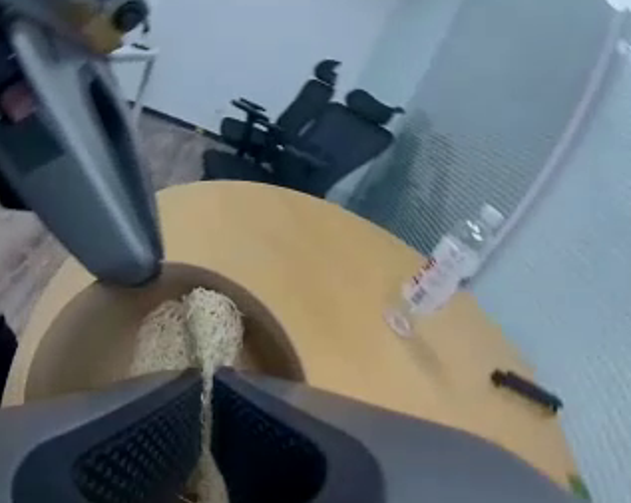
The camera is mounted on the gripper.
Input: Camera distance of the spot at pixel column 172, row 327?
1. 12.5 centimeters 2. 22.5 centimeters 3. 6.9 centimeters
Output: 1. 12.5 centimeters
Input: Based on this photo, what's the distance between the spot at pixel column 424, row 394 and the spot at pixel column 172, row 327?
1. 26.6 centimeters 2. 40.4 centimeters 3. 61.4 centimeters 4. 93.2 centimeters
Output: 2. 40.4 centimeters
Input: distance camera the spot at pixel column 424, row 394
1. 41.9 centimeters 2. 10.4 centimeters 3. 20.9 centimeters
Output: 1. 41.9 centimeters
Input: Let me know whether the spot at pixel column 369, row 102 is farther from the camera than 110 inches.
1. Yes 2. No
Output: 2. No
